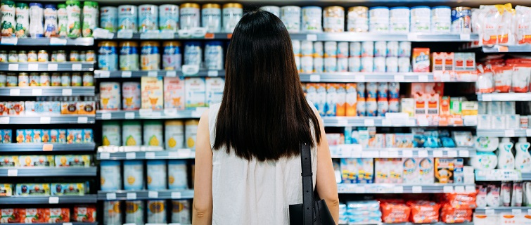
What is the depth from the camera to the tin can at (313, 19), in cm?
348.0
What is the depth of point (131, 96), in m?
3.525
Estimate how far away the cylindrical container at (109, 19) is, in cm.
347.9
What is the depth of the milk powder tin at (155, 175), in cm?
349.8
